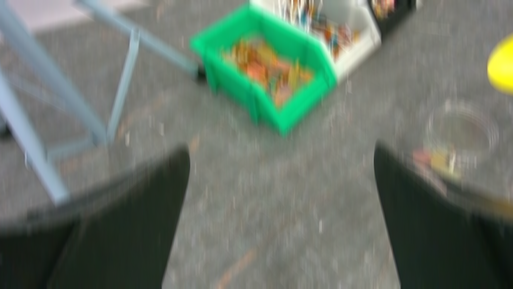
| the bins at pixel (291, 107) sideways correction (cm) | 1.3 right |
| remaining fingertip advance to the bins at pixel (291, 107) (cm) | 19.1 |
